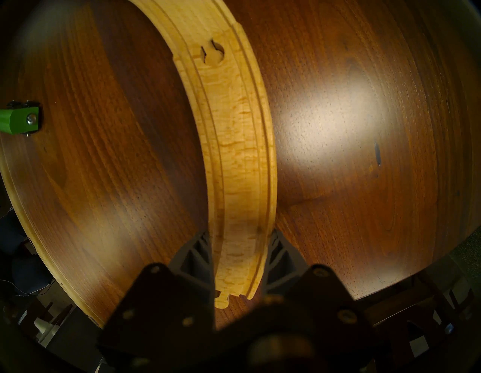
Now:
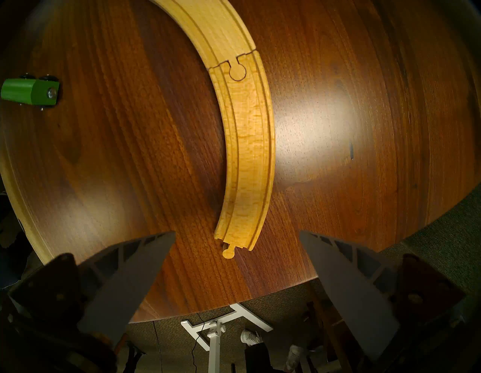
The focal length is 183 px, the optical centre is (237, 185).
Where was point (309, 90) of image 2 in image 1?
[311, 76]
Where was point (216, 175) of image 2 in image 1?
[201, 194]
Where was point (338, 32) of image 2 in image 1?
out of view
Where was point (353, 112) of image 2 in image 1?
[376, 100]
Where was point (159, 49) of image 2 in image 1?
[121, 55]
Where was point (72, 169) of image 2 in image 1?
[62, 192]
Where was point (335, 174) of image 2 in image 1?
[356, 186]
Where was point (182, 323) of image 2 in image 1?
hidden
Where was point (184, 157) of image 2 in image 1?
[162, 176]
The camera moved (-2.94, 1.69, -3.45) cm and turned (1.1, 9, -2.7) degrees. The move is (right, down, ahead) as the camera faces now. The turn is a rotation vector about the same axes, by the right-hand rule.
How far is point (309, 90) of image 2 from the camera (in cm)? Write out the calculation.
In image 1: (311, 76)
Lens distortion: too large to triangulate
Depth by eye ~ 14.4 cm
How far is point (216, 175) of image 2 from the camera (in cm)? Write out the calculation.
In image 1: (201, 194)
Lens distortion: small
Corrected for the turn = (201, 194) rotated by (-1.1, -9, 2.7) degrees = (169, 196)
Shift in x = 169 - 216 = -47 px
Pixels from centre = 169 - 237 = -68 px
Depth = (focal length * move right - pixels from centre * move ahead) / shift = (183 * (-2.94) - (-68) * (-3.45)) / (-47) = (-538.02 - 234.6) / (-47) = -772.62 / (-47) = 16.4 cm
